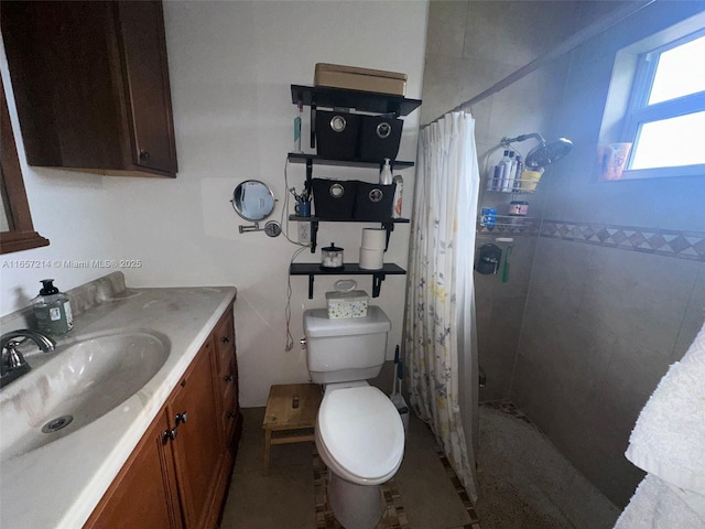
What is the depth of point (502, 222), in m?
1.706
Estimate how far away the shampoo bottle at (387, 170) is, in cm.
134.2
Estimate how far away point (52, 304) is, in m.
0.904
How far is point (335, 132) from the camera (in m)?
1.241
